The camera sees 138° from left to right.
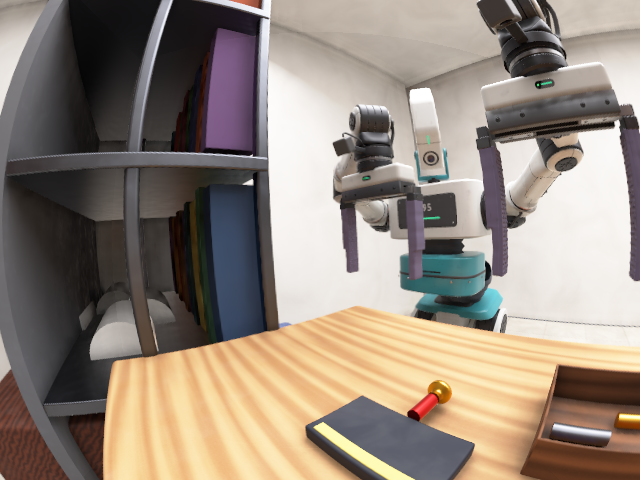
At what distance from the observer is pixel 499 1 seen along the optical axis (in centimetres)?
9.7

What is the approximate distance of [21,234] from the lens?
0.27m

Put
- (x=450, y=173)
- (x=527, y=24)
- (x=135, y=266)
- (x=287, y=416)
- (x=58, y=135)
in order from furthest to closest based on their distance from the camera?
(x=450, y=173) > (x=58, y=135) > (x=135, y=266) > (x=287, y=416) > (x=527, y=24)

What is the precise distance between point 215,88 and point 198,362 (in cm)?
55.8

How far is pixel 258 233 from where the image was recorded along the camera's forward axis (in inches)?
20.44

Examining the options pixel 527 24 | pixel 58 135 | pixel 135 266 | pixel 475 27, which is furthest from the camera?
pixel 475 27

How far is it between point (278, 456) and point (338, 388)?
0.14m

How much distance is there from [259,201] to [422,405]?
0.45m

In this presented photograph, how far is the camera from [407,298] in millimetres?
2603

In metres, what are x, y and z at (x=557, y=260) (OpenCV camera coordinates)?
(2.107, 0.182, 1.677)

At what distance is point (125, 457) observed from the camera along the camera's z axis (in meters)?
0.14

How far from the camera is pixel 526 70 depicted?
143 mm

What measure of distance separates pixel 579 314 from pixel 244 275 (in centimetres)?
269.8

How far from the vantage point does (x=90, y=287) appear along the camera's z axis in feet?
2.65

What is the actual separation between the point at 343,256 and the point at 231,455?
1890mm

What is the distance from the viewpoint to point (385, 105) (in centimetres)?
245.0

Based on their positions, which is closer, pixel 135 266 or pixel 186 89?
pixel 135 266

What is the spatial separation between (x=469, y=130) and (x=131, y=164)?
2850 mm

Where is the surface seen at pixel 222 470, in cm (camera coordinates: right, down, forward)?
(-8.5, 20.2, 15.8)

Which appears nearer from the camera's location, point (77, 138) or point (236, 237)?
point (236, 237)

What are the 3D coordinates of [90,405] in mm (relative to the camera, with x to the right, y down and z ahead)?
(-411, 296, 278)

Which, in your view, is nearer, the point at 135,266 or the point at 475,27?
the point at 135,266

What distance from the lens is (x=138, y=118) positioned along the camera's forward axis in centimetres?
35.9
